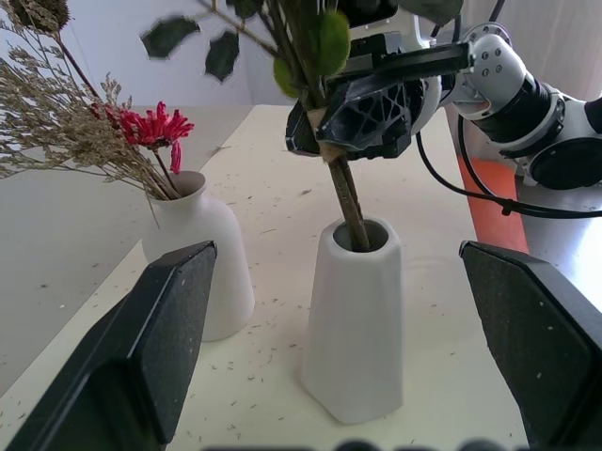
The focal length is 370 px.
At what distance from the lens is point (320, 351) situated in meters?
0.234

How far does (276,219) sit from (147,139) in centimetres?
25.5

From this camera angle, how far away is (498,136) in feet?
1.082

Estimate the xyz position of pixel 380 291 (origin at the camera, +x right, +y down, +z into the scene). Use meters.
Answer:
(0.042, 0.035, 0.203)

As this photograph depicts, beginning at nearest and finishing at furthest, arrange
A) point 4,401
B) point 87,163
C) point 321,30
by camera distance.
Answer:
point 321,30 < point 87,163 < point 4,401

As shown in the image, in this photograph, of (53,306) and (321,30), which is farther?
(53,306)

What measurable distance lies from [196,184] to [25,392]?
8.85 inches

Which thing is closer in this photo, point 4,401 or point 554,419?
point 554,419

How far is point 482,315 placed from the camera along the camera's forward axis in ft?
0.310

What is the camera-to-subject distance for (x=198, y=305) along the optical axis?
88 millimetres

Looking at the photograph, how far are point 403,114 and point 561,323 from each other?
0.139 meters

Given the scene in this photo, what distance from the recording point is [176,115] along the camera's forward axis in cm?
23.9

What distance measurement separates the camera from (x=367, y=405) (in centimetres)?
24.7

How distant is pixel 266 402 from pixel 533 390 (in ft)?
0.790

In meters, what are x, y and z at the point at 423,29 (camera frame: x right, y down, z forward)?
(0.070, -0.117, 0.215)

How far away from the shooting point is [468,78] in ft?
0.950

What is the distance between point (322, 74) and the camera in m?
0.132
